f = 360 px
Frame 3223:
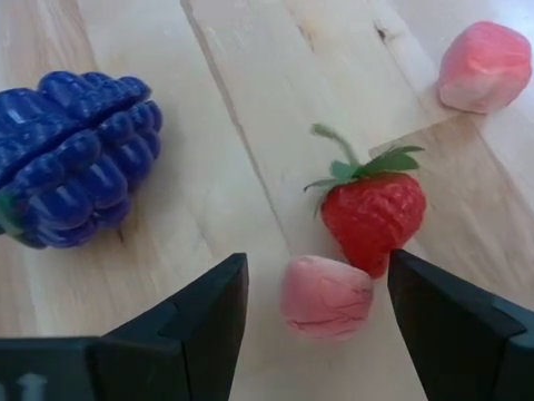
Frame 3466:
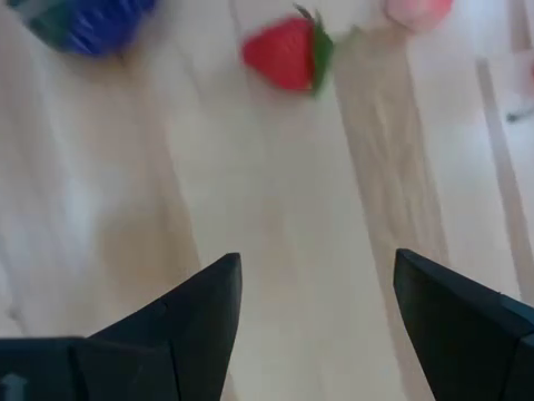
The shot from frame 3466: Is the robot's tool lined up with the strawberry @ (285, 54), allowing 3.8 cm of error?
No.
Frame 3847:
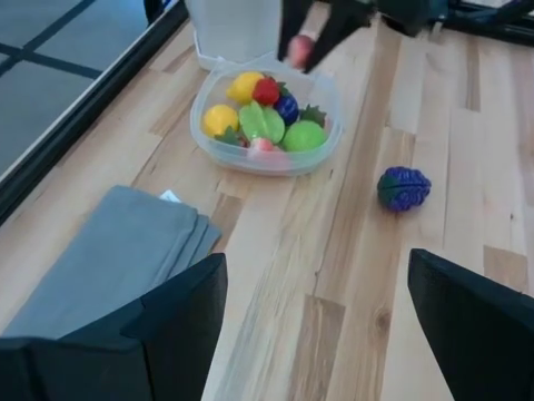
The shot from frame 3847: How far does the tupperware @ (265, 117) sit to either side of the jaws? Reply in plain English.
3.2 cm to the left or so.
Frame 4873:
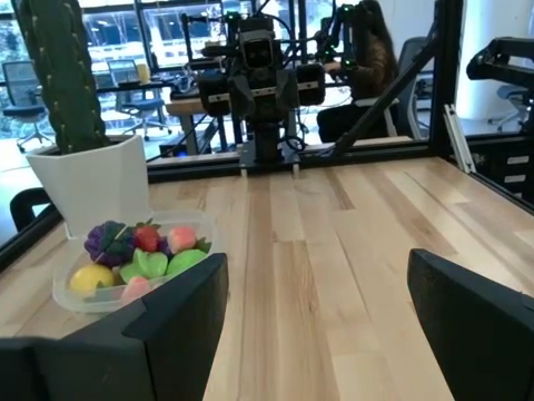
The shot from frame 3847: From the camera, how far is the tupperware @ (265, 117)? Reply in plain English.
About 42.1 cm.
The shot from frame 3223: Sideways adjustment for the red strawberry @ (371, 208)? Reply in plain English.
1.5 cm to the right.
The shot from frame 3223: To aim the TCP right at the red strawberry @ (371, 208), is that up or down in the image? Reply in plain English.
Nudge it up.
